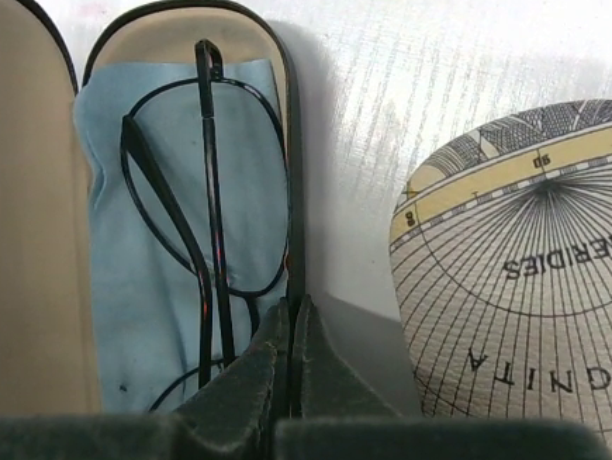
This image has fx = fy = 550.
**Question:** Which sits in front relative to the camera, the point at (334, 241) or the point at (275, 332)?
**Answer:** the point at (275, 332)

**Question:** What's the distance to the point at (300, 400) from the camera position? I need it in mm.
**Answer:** 85 millimeters

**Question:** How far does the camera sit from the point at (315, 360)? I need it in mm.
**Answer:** 103 millimeters

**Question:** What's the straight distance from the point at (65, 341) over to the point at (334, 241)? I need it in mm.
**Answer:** 87 millimeters

